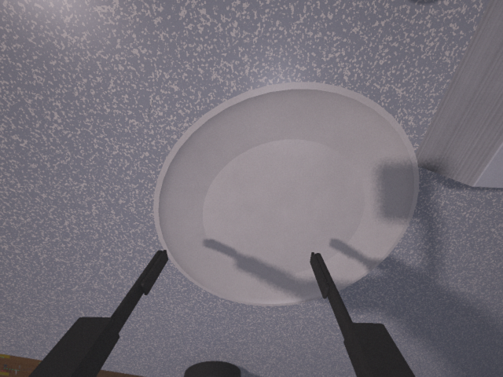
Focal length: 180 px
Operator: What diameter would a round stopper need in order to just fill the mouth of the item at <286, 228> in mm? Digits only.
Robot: 201
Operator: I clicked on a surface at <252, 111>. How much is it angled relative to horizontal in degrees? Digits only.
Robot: 21
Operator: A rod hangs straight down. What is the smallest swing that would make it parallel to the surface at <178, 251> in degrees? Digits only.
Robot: 66
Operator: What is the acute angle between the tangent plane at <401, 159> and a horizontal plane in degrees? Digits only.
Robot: 26
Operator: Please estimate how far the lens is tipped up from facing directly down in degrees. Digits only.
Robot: 26
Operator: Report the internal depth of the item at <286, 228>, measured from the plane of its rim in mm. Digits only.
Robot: 11
